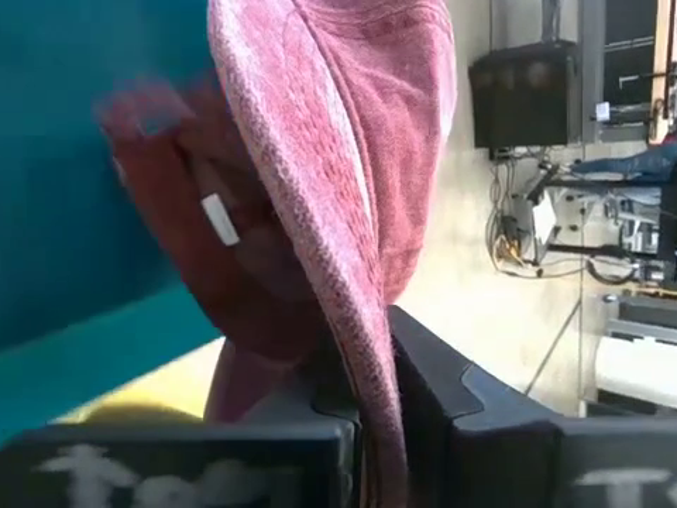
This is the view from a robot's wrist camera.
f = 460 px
Determine whether the point at (608, 203) is located at a distance greater than 7 m from the camera. True or false?
False

Could you estimate how far the point at (532, 267) is from the camera, in metres?
3.31 m

distance from camera to the point at (402, 177), in metres?
0.14 m

Depth-wise, the point at (614, 203) or the point at (491, 116): which comes first?
The point at (491, 116)

